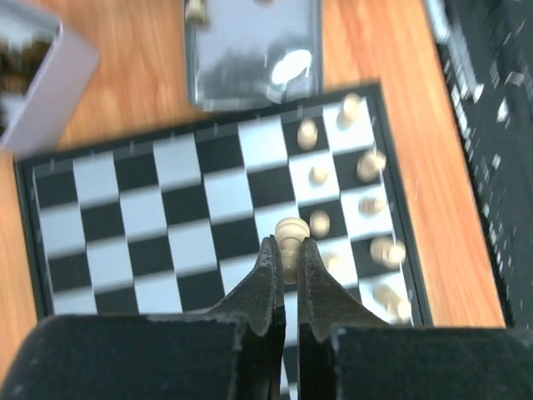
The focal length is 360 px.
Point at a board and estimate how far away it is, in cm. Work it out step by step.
Position in the image: (153, 207)
Edges: (32, 280), (406, 202)
Size in the image = √((406 − 32)² + (280 − 202)²) = 382 px
Actual size ≈ 31.4 cm
Depth = focal length × actual size / size in the image = 360 × 31.4 / 382 = 29.6 cm
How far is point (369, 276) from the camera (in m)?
0.287
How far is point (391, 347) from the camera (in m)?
0.033
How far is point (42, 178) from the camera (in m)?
0.302
